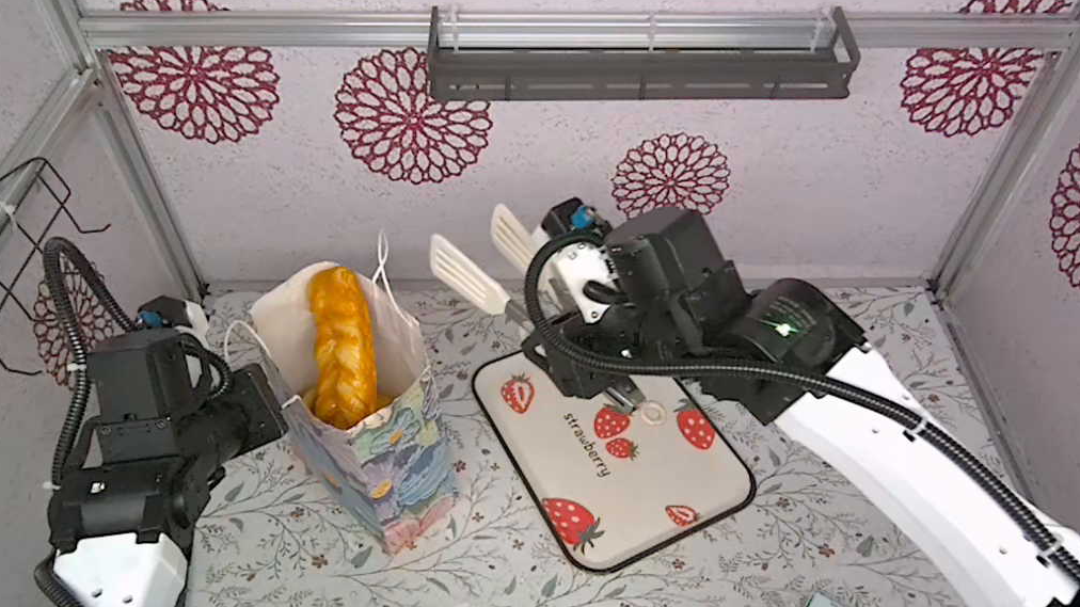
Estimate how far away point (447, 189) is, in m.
1.153
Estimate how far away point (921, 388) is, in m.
1.117
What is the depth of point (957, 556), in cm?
46.2
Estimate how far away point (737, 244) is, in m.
1.241
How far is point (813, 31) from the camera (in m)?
0.935
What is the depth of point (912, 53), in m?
0.995
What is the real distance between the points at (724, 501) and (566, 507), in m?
0.197
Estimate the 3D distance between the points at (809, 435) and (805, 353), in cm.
5.3
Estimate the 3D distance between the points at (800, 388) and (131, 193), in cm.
99.1
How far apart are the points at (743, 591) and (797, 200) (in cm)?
58.1
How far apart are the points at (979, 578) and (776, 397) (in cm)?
15.2
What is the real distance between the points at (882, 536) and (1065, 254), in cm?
43.7
